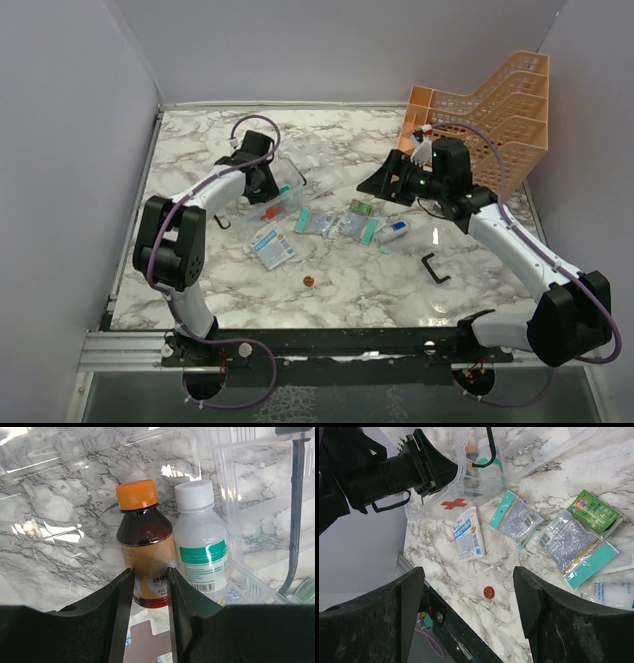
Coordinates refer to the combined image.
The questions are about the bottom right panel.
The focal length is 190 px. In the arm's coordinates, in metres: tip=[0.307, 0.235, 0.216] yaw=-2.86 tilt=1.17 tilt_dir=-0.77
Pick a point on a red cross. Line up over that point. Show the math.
Red cross: at (453, 503)
Spot straight below the gripper: (571, 561)
Offset right in the picture: about -0.204 m
Offset up in the picture: about 0.114 m
Picture right, in the arm's axes = (cos(yaw), sin(yaw)) = (cos(-2.86), sin(-2.86)) = (-0.961, -0.278)
Picture up, in the arm's axes = (-sin(yaw), cos(yaw)) = (0.278, -0.961)
Move = offset right * picture right + offset up * picture up = -0.204 * (-0.961, -0.278) + 0.114 * (0.278, -0.961) = (0.228, -0.053) m
New position = tip + move = (0.307, 0.235) + (0.228, -0.053) = (0.535, 0.182) m
Distance to move = sqrt(0.228^2 + (-0.053)^2) = 0.234 m
Lined up before the move (within 0.02 m)? 0.234 >= 0.02, so no
